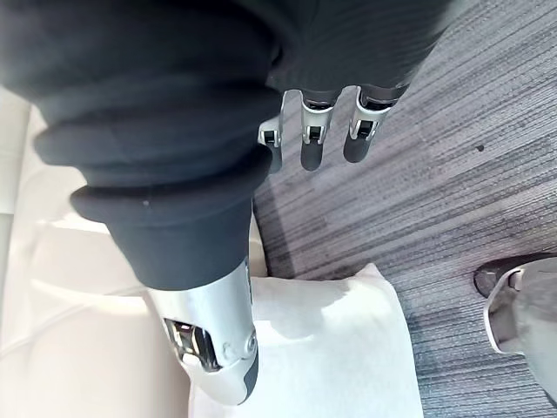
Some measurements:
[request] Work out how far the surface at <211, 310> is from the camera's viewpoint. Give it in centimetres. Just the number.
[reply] 6.9
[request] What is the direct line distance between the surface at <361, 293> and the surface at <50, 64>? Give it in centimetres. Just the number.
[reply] 47.3
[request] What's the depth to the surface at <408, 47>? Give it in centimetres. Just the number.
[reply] 6.2
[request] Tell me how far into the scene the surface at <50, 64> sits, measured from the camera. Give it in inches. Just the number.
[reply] 1.5
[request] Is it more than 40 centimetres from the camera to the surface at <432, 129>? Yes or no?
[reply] Yes.
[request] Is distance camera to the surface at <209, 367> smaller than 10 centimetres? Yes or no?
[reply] Yes.
